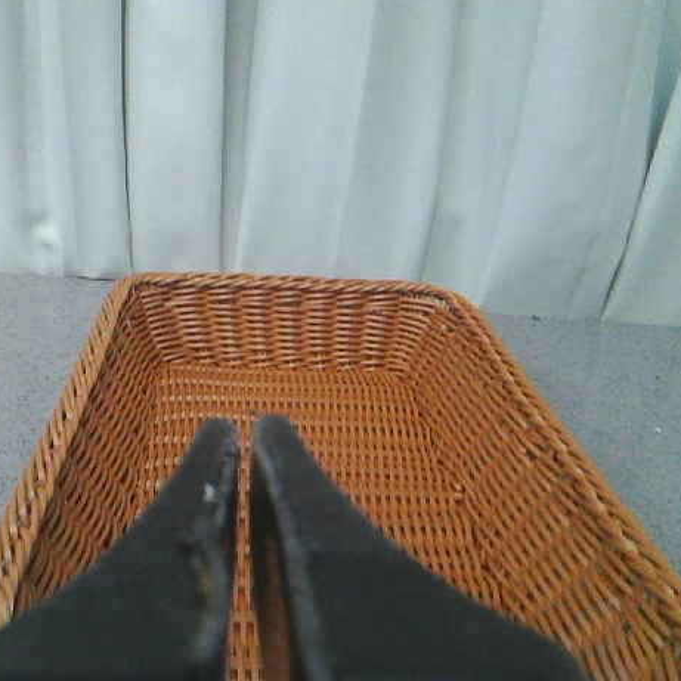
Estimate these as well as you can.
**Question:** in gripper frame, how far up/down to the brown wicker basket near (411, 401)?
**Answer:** Go 0.155 m down.

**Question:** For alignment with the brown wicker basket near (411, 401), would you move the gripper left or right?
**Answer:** The answer is right.

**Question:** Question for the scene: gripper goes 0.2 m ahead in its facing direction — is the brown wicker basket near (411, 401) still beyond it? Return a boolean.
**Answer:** true

